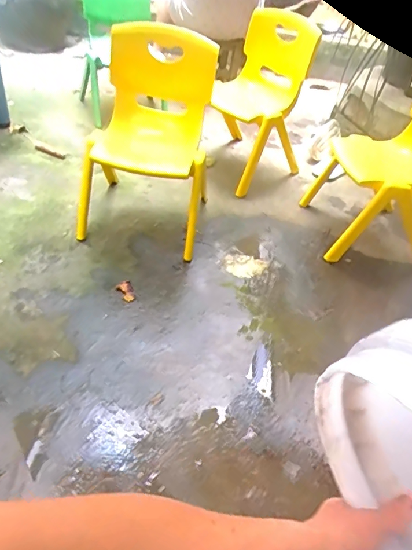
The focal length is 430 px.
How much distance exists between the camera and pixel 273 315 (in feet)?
3.671

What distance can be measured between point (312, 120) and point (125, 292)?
1406mm

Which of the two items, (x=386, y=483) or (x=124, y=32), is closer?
(x=386, y=483)

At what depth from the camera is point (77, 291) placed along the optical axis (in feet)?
3.596

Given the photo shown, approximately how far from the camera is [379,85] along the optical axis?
60.15 inches

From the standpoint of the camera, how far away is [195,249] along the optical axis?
1236mm

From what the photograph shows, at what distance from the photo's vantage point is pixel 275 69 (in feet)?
4.733

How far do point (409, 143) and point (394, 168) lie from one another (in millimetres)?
77

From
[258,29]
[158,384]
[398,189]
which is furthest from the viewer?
[258,29]

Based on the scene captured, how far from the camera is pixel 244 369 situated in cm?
95.0

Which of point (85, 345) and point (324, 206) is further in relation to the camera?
point (324, 206)

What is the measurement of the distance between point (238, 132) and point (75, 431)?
1269mm

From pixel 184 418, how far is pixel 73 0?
1859 millimetres

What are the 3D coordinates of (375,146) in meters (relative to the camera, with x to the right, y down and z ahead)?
(0.507, -0.384, 1.295)

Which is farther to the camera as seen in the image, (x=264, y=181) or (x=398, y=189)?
(x=264, y=181)

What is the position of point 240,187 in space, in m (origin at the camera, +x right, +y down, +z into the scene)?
(0.115, -0.292, 1.437)

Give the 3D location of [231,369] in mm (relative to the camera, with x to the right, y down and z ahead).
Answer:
(57, 208, 949)

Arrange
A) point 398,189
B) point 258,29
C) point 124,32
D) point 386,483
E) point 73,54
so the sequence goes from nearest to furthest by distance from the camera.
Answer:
point 386,483
point 124,32
point 398,189
point 258,29
point 73,54

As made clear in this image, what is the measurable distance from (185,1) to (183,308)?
1.241 metres

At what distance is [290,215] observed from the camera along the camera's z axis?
4.720ft

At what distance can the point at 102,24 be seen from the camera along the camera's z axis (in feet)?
4.987

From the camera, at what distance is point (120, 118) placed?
1196mm

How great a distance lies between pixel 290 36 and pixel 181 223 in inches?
27.32
